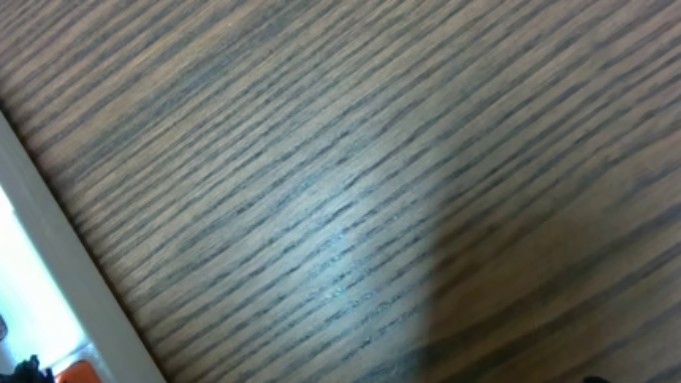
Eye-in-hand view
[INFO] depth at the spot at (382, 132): 12.2 cm
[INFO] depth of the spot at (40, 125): 13.5 cm
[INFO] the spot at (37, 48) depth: 13.9 cm
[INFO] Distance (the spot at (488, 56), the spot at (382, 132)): 3.0 cm
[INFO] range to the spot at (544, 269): 11.3 cm
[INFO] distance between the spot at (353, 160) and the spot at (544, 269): 4.9 cm
